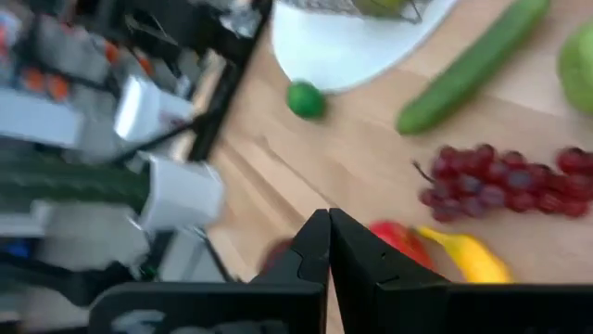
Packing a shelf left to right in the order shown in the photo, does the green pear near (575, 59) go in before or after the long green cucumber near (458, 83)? after
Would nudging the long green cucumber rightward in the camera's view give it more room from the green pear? no
